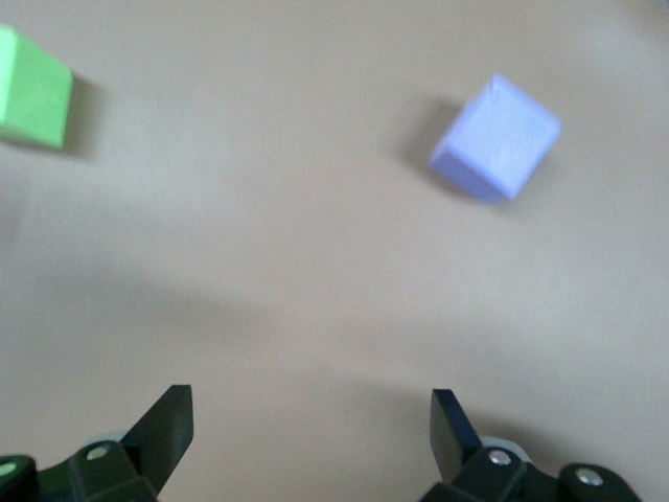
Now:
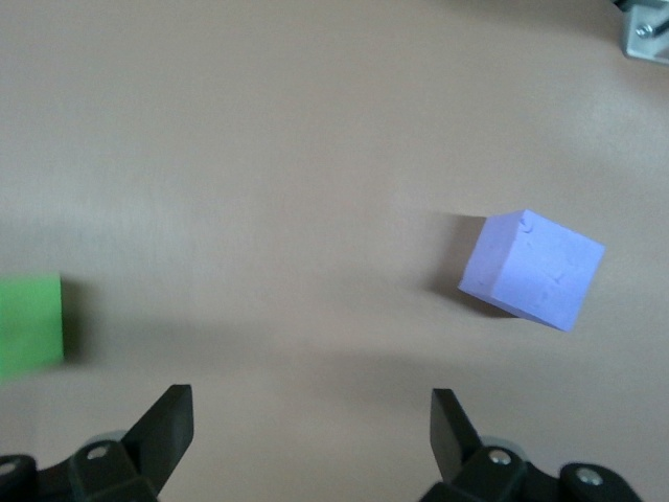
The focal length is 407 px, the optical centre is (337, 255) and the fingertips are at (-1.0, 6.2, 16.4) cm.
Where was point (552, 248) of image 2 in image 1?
[514, 114]
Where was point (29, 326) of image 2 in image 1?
[36, 94]
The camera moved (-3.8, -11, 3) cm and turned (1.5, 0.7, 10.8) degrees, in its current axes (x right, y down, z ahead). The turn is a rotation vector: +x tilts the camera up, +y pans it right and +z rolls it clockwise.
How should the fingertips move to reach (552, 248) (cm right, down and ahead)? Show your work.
Match in image 1: (514, 114)
Lens distortion: small
With the camera's turn undone = (514, 114) rotated by (-1.5, -0.7, -10.8) degrees = (478, 97)
Shift in y = 97 - 248 = -151 px
Pixels from centre = 97 - 255 = -158 px
Depth = (focal length × move down - pixels from centre × move ahead) / shift = (407 × (-11) - (-158) × 3) / (-151) = (-4477 - (-474)) / (-151) = -4003 / (-151) = 26.5 cm
Right of the camera ≈ 14.1 cm
Down from the camera ≈ -0.5 cm
Offset = (right, down, depth) - fingertips = (14.1, -0.5, 26.5) - (-1.0, 6.2, 16.4) = (15.1, -6.7, 10.1) cm
Between the fingers? no
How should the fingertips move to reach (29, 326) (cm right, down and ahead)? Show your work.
Match in image 1: (36, 94)
Lens distortion: small
With the camera's turn undone = (36, 94) rotated by (-1.5, -0.7, -10.8) degrees = (7, 164)
Shift in y = 164 - 326 = -162 px
Pixels from centre = 164 - 255 = -91 px
Depth = (focal length × move down - pixels from centre × move ahead) / shift = (407 × (-11) - (-91) × 3) / (-162) = (-4477 - (-273)) / (-162) = -4204 / (-162) = 26.0 cm
Right of the camera ≈ -20.0 cm
Down from the camera ≈ 4.6 cm
Offset = (right, down, depth) - fingertips = (-20.0, 4.6, 26.0) - (-1.0, 6.2, 16.4) = (-19.0, -1.6, 9.6) cm
Between the fingers? no
